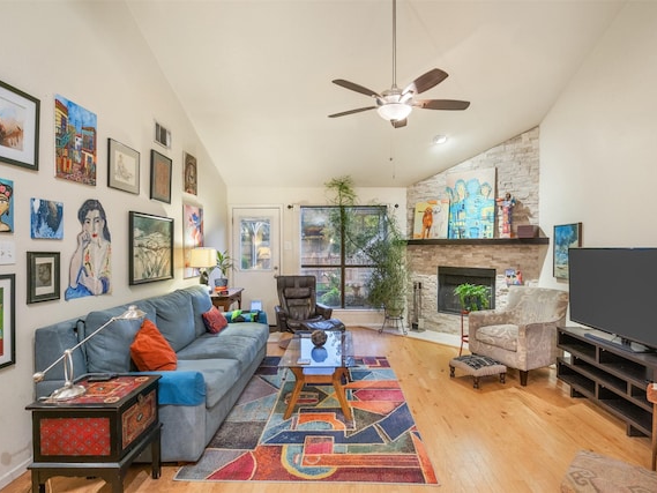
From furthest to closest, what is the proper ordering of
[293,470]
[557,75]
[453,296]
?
1. [453,296]
2. [557,75]
3. [293,470]

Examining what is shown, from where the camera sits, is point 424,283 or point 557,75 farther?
point 424,283

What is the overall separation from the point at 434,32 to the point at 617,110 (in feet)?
5.90

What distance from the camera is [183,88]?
384 centimetres

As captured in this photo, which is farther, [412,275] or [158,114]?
[412,275]

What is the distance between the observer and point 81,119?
2.61 metres

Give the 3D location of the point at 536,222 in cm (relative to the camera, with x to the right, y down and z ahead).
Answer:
(271, -31, 436)

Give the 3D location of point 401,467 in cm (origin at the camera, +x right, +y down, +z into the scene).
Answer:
(46, 139, 215)

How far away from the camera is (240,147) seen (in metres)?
4.87

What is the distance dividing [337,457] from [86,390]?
1542 millimetres

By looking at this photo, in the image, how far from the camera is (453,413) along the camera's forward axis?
284cm

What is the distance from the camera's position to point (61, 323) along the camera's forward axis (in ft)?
7.48

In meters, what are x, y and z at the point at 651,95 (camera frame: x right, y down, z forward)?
(2.56, -1.20, 2.61)

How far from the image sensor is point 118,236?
3.06 m

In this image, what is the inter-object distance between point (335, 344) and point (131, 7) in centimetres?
350

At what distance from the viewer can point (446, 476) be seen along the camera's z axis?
6.77 feet

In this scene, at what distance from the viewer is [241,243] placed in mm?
5986

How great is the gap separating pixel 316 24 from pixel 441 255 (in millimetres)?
3729

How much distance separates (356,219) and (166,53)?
3579 mm

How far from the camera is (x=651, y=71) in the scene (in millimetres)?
2600

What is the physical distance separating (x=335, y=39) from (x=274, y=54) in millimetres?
605

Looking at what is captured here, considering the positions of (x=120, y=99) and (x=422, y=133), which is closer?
(x=120, y=99)

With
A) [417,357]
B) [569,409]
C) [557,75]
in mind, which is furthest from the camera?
[417,357]
